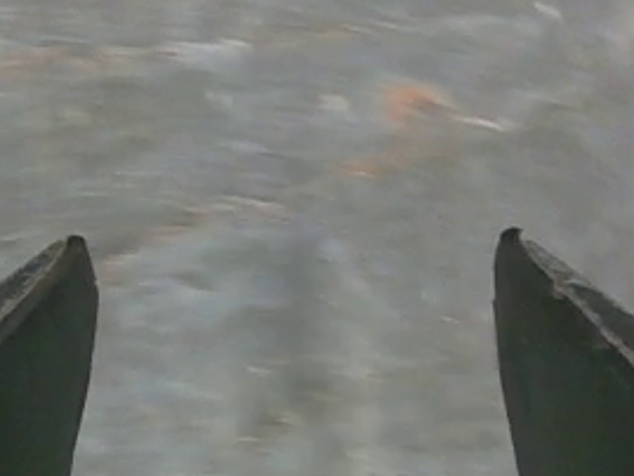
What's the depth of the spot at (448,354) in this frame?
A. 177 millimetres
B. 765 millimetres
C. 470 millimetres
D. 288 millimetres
D. 288 millimetres
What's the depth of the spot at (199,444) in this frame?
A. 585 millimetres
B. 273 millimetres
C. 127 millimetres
B. 273 millimetres
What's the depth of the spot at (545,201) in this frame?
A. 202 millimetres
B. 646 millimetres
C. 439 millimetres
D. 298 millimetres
D. 298 millimetres
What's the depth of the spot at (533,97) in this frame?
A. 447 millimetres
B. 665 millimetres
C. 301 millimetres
C. 301 millimetres
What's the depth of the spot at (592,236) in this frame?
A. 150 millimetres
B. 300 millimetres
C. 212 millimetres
B. 300 millimetres
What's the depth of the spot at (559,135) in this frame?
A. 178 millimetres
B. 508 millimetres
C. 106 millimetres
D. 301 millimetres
D. 301 millimetres
